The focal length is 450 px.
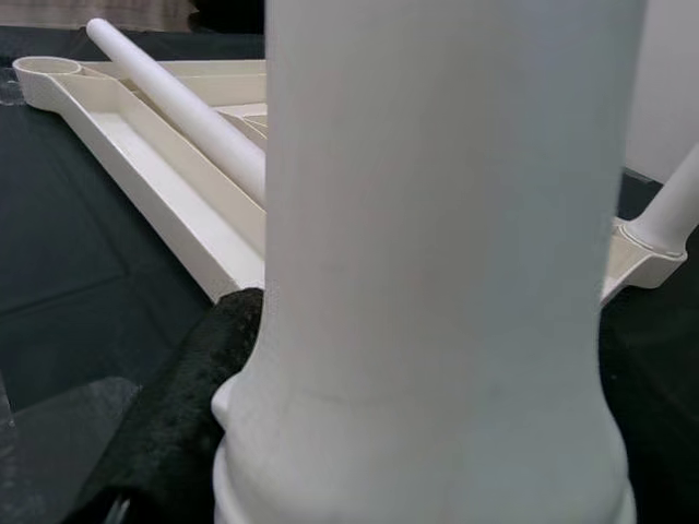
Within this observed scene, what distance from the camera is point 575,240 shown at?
0.202ft

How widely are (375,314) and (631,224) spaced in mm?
418

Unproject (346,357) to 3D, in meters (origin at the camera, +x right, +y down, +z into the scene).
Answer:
(-0.001, 0.014, 0.062)

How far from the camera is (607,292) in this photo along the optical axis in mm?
333

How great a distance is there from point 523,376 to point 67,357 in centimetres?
22.9

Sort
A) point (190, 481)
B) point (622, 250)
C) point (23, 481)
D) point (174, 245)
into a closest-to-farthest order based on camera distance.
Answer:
point (190, 481) → point (23, 481) → point (174, 245) → point (622, 250)

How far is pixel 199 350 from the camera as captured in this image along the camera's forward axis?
6.9cm

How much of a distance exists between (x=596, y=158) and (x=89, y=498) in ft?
0.254

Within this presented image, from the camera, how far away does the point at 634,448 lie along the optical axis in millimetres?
65

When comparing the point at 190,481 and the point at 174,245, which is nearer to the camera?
the point at 190,481

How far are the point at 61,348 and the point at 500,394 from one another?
232 millimetres

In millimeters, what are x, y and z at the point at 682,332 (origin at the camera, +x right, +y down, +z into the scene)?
(241, 53, 325)

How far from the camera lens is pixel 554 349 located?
6.3cm

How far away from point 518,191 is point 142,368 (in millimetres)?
218

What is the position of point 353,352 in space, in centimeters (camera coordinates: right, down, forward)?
(0.0, 1.3, 6.2)

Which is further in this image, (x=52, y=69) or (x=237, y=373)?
(x=52, y=69)

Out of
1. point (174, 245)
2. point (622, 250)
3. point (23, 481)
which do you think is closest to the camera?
point (23, 481)

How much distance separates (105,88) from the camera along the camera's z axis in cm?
40.0

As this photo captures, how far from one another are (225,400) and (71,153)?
1.271 ft

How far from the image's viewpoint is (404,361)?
0.061 meters

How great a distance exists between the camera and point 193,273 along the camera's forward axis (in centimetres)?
25.8

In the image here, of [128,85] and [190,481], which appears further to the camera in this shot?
[128,85]

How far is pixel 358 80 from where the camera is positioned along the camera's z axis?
2.19 inches
